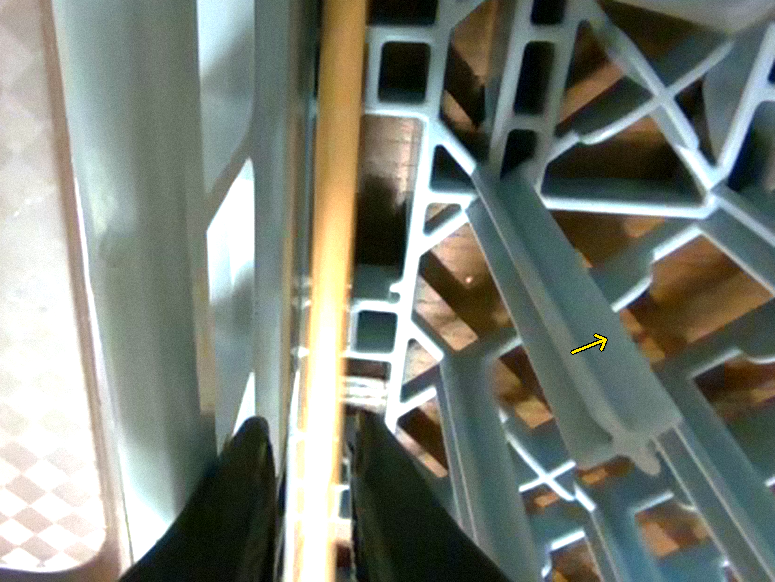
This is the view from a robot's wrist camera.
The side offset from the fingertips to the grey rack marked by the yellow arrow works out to 0.04 meters to the right.
